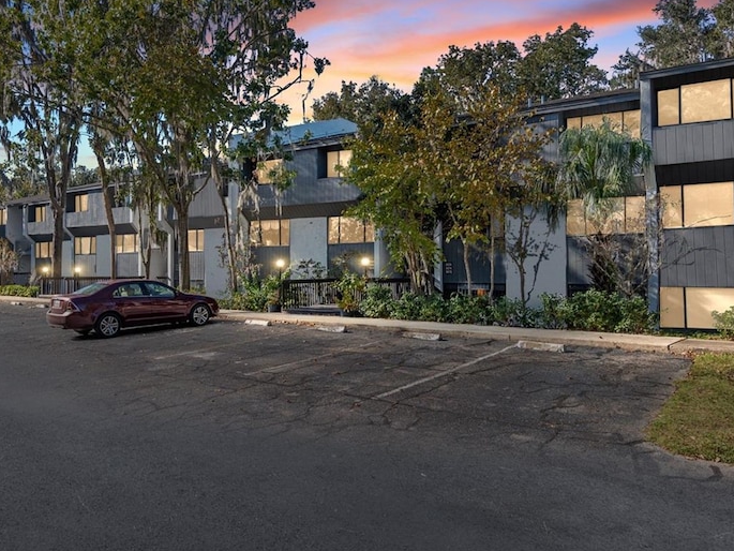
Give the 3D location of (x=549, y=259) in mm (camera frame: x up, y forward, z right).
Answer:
(616, 23773, 6832)

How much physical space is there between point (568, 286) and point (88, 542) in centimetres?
2158

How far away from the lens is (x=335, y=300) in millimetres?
23608

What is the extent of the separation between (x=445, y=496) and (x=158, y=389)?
6.06 m

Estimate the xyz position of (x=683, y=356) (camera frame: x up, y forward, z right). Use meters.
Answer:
(-1.70, 13.71, 6.68)

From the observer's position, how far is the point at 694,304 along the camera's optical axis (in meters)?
22.2

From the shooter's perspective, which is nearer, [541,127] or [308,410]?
[308,410]

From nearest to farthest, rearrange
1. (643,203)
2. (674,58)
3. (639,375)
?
(639,375) < (643,203) < (674,58)

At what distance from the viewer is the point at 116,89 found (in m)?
21.6

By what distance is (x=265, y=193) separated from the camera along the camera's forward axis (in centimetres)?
3060

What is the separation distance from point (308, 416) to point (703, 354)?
9.38 metres

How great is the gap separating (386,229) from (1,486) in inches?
653

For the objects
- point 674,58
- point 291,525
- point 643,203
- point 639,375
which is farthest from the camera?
point 674,58

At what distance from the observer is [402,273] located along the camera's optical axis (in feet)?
85.8

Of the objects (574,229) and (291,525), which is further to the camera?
(574,229)

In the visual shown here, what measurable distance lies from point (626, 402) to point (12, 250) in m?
45.6

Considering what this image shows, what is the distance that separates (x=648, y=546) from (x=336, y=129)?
95.9 feet

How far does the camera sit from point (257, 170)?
3061cm

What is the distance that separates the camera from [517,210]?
60.5ft

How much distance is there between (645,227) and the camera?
829 inches

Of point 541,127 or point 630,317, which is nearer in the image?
point 630,317

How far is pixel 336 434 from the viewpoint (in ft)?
24.6

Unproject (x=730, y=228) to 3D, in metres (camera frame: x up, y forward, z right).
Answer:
(1.56, 21.02, 11.81)
